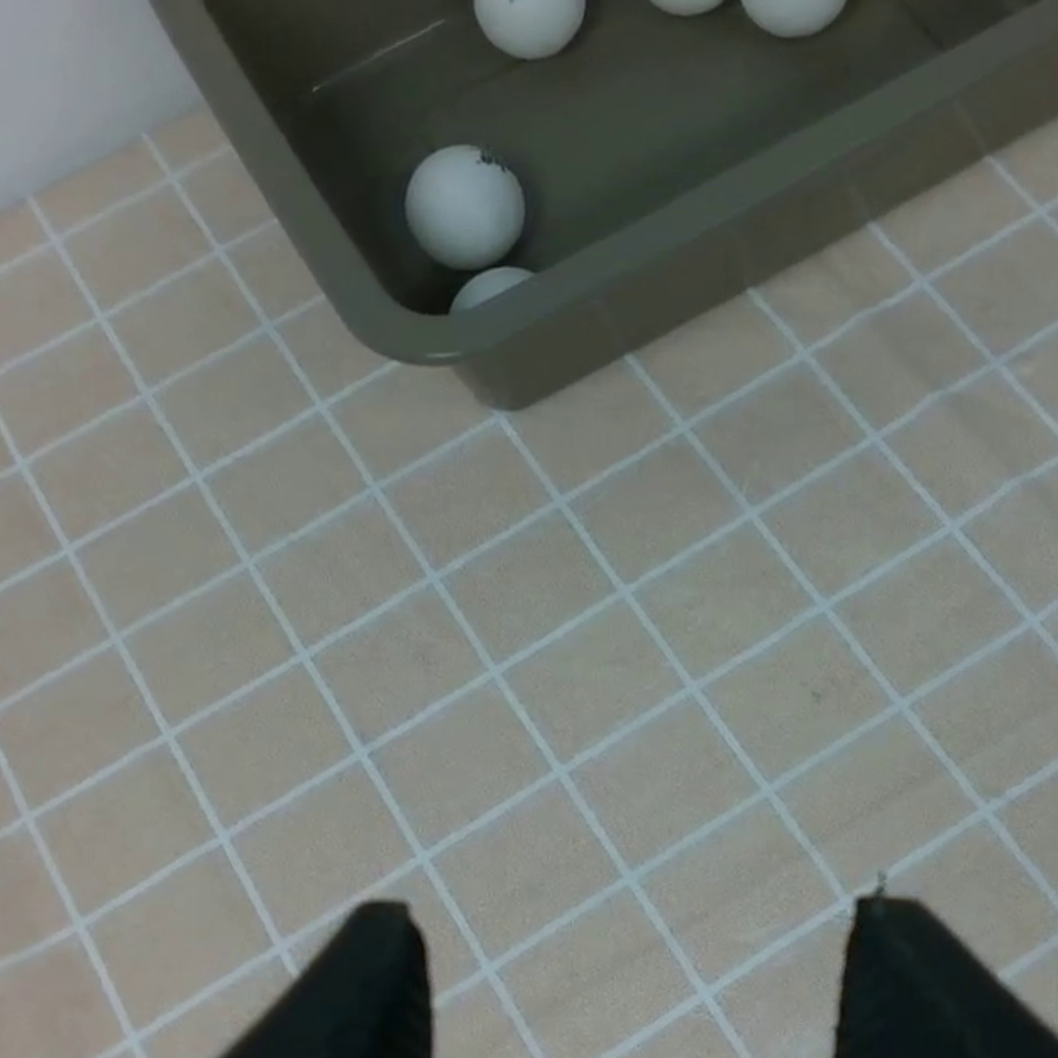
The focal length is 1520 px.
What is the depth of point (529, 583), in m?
0.48
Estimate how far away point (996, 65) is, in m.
0.43
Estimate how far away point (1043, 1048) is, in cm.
9.1
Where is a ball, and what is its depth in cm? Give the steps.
Pixel: (466, 192)
Edge pixels: (419, 164), (507, 251)
Apparent size = √((507 - 419)² + (251 - 164)²) = 124 px
Real size ≈ 4.0 cm
Depth = focal length × real size / apparent size = 1520 × 4.0 / 124 = 49.0 cm
